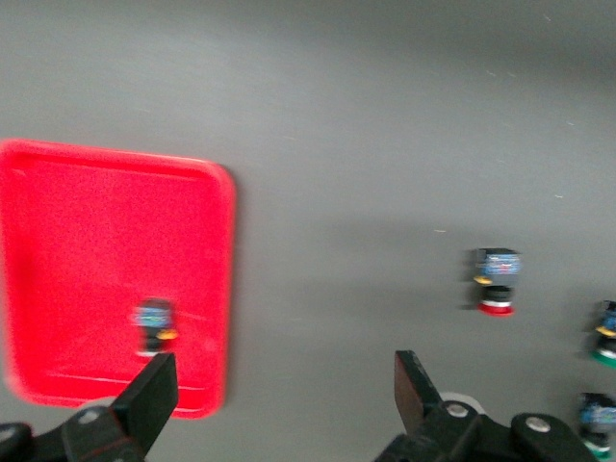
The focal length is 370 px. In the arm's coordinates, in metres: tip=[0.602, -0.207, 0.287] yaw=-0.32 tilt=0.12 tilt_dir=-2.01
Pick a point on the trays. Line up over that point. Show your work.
Trays: pixel (119, 260)
Where the gripper would land: (305, 236)
Offset right in the image ≈ -0.230 m
Offset up in the image ≈ -0.026 m
Image right, in the arm's axes = (cos(yaw), sin(yaw)) = (cos(-0.32), sin(-0.32)) = (0.949, -0.315)
Image up, in the arm's axes = (-sin(yaw), cos(yaw)) = (0.315, 0.949)
Move = offset right × image right + offset up × image up = -0.230 × (0.949, -0.315) + (-0.026) × (0.315, 0.949) = (-0.226, 0.048) m
Goal = tip + move = (0.602, -0.207) + (-0.226, 0.048) = (0.376, -0.159) m
Distance to move = √((-0.226)² + 0.048²) = 0.231 m
Lined up to begin with (within 0.02 m)? 0.231 ≥ 0.02, so no
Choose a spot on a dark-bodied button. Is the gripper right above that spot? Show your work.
Dark-bodied button: pixel (153, 323)
Where the gripper would land: (305, 236)
Offset right in the image ≈ -0.184 m
Offset up in the image ≈ -0.098 m
Image right, in the arm's axes = (cos(yaw), sin(yaw)) = (cos(-0.32), sin(-0.32)) = (0.949, -0.315)
Image up, in the arm's axes = (-sin(yaw), cos(yaw)) = (0.315, 0.949)
Move = offset right × image right + offset up × image up = -0.184 × (0.949, -0.315) + (-0.098) × (0.315, 0.949) = (-0.205, -0.035) m
Goal = tip + move = (0.602, -0.207) + (-0.205, -0.035) = (0.397, -0.242) m
Distance to move = √((-0.205)² + (-0.035)²) = 0.208 m
Lined up (within 0.02 m)? 0.208 ≥ 0.02, so no
